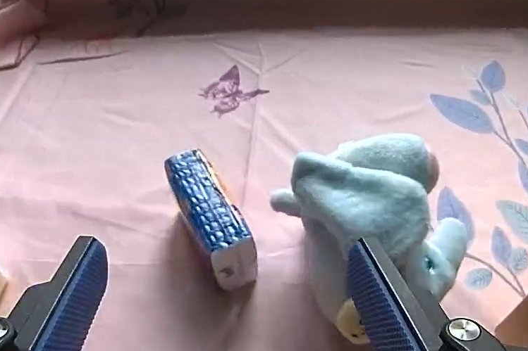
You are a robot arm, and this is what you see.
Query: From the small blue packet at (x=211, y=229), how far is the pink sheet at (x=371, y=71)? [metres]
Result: 0.216 m
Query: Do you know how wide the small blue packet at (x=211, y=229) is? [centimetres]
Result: 2.8 cm
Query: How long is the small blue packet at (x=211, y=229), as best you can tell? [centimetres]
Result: 8.8 cm
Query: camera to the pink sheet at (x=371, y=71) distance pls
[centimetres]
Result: 35.8 cm
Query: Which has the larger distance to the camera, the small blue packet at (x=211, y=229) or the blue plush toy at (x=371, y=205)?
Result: the small blue packet
